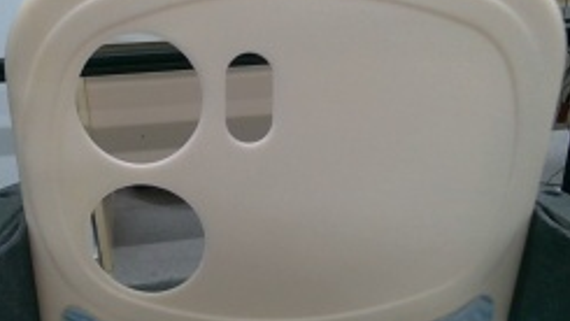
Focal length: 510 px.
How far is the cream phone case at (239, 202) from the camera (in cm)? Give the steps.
True size ≈ 7.7 cm
Endpoints: (24, 202), (533, 202)
Size in pixels = 533 - 24 = 509 px
Depth = focal length × true size / size in pixels = 510 × 7.7 / 509 = 7.7 cm
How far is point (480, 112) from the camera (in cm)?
7.0
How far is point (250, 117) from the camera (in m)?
1.353
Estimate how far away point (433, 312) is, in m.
0.079
